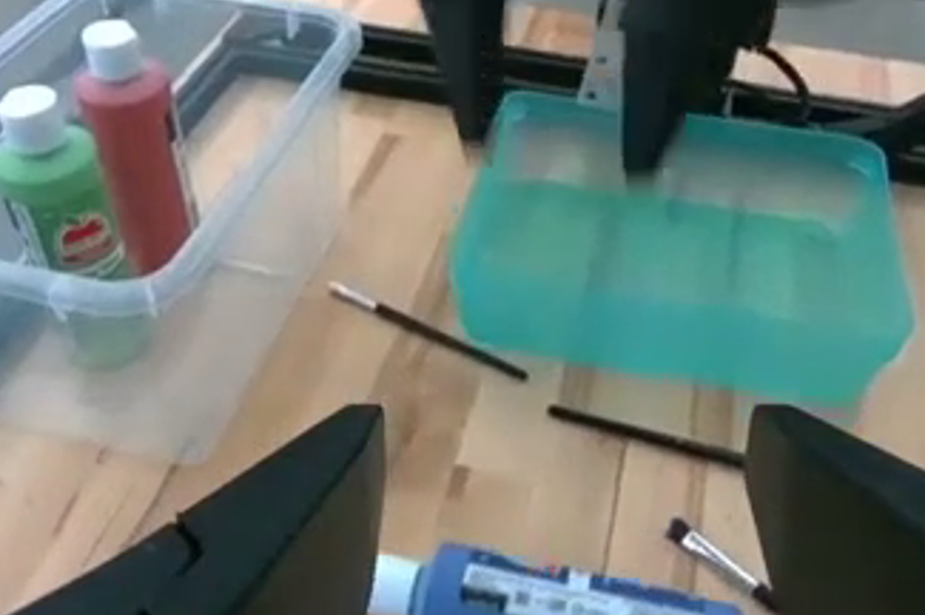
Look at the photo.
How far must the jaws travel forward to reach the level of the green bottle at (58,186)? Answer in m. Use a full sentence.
The green bottle at (58,186) lies ahead of the gripper tips, along the gripper axis, by 0.334m.
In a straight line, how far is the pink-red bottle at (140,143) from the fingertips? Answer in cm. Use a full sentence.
The pink-red bottle at (140,143) lies roughly 43.1cm from the fingertips.
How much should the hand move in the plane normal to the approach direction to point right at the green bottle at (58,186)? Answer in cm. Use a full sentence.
The alignment correction needed for the green bottle at (58,186) in the gripper's frame is 21.9cm to the left and 5.3cm down.
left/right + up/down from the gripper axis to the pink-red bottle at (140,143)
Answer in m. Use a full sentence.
The alignment correction needed for the pink-red bottle at (140,143) in the gripper's frame is 0.194m to the left and 0.042m down.
